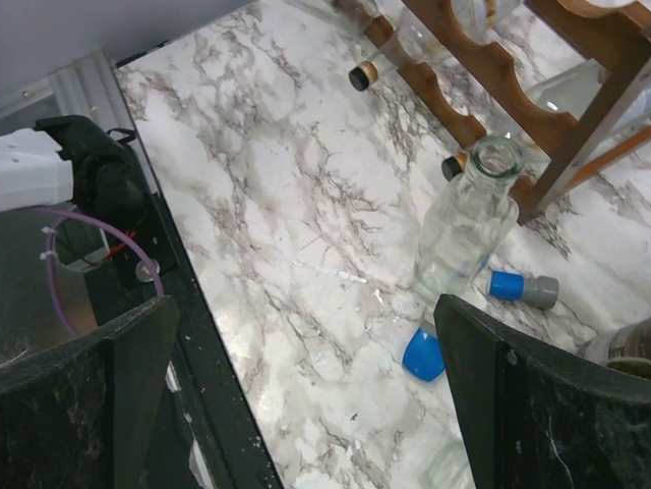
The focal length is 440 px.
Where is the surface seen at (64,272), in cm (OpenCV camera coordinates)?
(-32.2, 3.5, 53.9)

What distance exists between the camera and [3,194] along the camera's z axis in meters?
0.38

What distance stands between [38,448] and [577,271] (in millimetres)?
511

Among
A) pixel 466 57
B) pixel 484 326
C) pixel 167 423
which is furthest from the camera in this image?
pixel 167 423

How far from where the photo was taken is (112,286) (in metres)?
0.53

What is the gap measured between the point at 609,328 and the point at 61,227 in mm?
650

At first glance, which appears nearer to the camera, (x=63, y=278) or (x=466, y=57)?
(x=466, y=57)

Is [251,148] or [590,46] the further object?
[251,148]

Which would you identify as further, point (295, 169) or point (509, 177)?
point (295, 169)

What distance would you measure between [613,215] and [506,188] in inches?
12.61

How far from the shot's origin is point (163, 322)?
0.13m

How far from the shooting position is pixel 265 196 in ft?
1.80

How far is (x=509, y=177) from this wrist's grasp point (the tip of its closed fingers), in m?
0.15

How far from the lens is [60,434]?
0.267ft

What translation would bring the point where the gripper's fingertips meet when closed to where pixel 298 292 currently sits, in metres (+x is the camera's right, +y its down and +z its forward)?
(-0.024, 0.035, 0.351)

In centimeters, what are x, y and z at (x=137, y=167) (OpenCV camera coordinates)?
(-24.9, -10.2, 58.3)

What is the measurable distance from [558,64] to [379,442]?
1.675 feet

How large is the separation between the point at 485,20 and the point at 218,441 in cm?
57.5

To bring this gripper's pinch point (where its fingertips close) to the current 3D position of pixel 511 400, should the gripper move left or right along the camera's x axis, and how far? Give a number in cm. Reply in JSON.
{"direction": "right", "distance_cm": 4.4}

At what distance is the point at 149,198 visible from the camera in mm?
564

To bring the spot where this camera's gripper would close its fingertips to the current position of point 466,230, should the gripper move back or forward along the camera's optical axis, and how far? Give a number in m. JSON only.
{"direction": "forward", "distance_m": 0.151}

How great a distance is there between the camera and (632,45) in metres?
0.27

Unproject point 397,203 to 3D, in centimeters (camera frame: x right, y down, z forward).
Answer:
(8.5, -4.9, 52.5)

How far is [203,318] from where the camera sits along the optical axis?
50.3cm

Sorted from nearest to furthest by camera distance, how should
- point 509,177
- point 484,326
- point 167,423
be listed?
point 484,326 < point 509,177 < point 167,423

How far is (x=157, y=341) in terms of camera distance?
0.423ft

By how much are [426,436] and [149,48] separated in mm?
684
